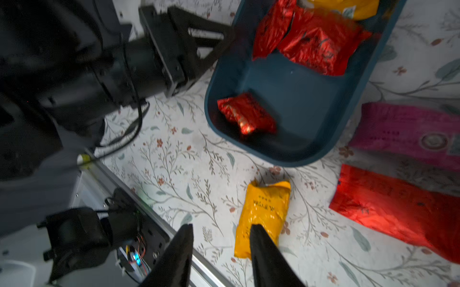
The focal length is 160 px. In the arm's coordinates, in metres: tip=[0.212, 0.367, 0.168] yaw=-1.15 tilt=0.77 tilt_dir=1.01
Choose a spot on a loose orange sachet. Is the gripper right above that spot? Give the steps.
Loose orange sachet: pixel (264, 211)
Where the gripper would land: (269, 198)
Gap right in the picture ≈ -0.007 m
Gap up in the picture ≈ -0.014 m
Picture right, in the arm's axes = (cos(yaw), sin(yaw)) = (cos(-1.15), sin(-1.15)) = (0.408, -0.913)
Picture up, in the arm's axes = (-sin(yaw), cos(yaw)) = (0.913, 0.408)
Move = gap right × picture right + gap up × picture up = -0.007 × (0.408, -0.913) + (-0.014) × (0.913, 0.408) = (-0.016, 0.001) m
New position = tip + move = (0.212, 0.367) + (-0.016, 0.001) = (0.196, 0.368) m
Length of the move = √((-0.016)² + 0.001²) = 0.016 m
Lined up (within 0.02 m)? 0.016 < 0.02, so yes
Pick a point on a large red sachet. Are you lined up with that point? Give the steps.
Large red sachet: pixel (398, 206)
Where the gripper would land: (269, 198)
Gap right in the picture ≈ 0.120 m
Gap up in the picture ≈ 0.002 m
Picture right, in the arm's axes = (cos(yaw), sin(yaw)) = (cos(-1.15), sin(-1.15)) = (0.408, -0.913)
Picture up, in the arm's axes = (-sin(yaw), cos(yaw)) = (0.913, 0.408)
Move = gap right × picture right + gap up × picture up = 0.120 × (0.408, -0.913) + 0.002 × (0.913, 0.408) = (0.051, -0.109) m
New position = tip + move = (0.212, 0.367) + (0.051, -0.109) = (0.263, 0.258) m
Length of the move = √(0.051² + (-0.109)²) = 0.120 m
Lined up (within 0.02 m)? 0.120 ≥ 0.02, so no
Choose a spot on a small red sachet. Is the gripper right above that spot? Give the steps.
Small red sachet: pixel (246, 116)
Where the gripper would land: (269, 198)
Gap right in the picture ≈ -0.026 m
Gap up in the picture ≈ 0.100 m
Picture right, in the arm's axes = (cos(yaw), sin(yaw)) = (cos(-1.15), sin(-1.15)) = (0.408, -0.913)
Picture up, in the arm's axes = (-sin(yaw), cos(yaw)) = (0.913, 0.408)
Move = gap right × picture right + gap up × picture up = -0.026 × (0.408, -0.913) + 0.100 × (0.913, 0.408) = (0.081, 0.065) m
New position = tip + move = (0.212, 0.367) + (0.081, 0.065) = (0.293, 0.432) m
Length of the move = √(0.081² + 0.065²) = 0.104 m
Lined up (within 0.02 m)? 0.104 ≥ 0.02, so no
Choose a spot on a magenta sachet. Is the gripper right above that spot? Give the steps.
Magenta sachet: pixel (407, 134)
Where the gripper would land: (269, 198)
Gap right in the picture ≈ 0.128 m
Gap up in the picture ≈ 0.066 m
Picture right, in the arm's axes = (cos(yaw), sin(yaw)) = (cos(-1.15), sin(-1.15)) = (0.408, -0.913)
Picture up, in the arm's axes = (-sin(yaw), cos(yaw)) = (0.913, 0.408)
Move = gap right × picture right + gap up × picture up = 0.128 × (0.408, -0.913) + 0.066 × (0.913, 0.408) = (0.112, -0.090) m
New position = tip + move = (0.212, 0.367) + (0.112, -0.090) = (0.324, 0.277) m
Length of the move = √(0.112² + (-0.090)²) = 0.144 m
Lined up (within 0.02 m)? 0.144 ≥ 0.02, so no
